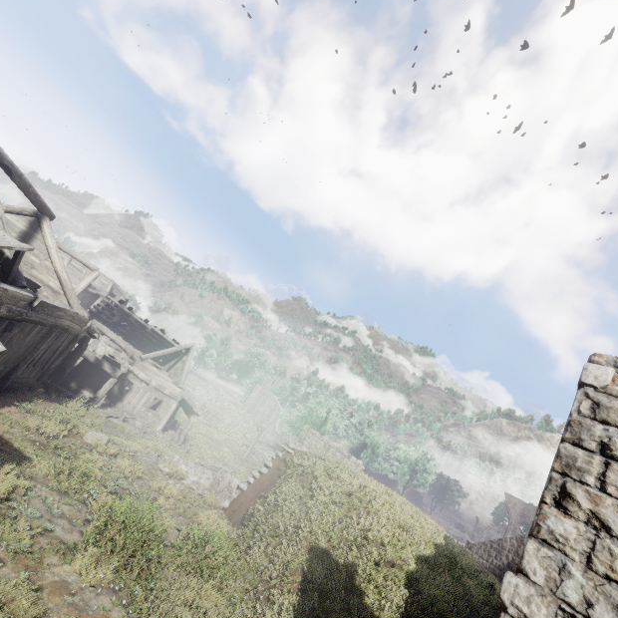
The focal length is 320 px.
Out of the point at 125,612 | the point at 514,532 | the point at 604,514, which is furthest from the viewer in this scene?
the point at 514,532

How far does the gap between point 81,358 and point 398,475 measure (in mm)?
49689

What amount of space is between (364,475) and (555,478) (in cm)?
923

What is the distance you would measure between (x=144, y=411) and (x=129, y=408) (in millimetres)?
961

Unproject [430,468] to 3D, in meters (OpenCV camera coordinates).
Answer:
(20.56, 27.22, 54.04)

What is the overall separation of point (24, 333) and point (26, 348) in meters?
0.99

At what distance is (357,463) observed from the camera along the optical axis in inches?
1046

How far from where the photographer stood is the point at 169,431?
82.2ft

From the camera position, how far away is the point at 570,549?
281 centimetres

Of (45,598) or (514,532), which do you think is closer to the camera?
(45,598)

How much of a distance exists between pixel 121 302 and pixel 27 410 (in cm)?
1626

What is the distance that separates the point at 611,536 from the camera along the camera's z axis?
273 centimetres

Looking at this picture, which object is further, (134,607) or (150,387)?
(150,387)

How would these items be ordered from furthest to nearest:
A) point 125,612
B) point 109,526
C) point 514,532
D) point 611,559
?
point 514,532, point 109,526, point 125,612, point 611,559

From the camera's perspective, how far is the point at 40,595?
14.9ft

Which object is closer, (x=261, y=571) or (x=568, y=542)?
(x=568, y=542)

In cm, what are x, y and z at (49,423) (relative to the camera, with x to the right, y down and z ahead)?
(-832, 367, 1029)

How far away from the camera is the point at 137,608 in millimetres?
5332

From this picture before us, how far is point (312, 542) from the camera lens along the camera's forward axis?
8.50 metres

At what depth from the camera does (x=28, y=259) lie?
13.7 meters

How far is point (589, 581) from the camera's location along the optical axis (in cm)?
265

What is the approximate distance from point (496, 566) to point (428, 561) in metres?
23.9

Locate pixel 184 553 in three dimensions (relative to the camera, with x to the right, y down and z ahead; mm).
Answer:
(-2965, 5860, 7655)
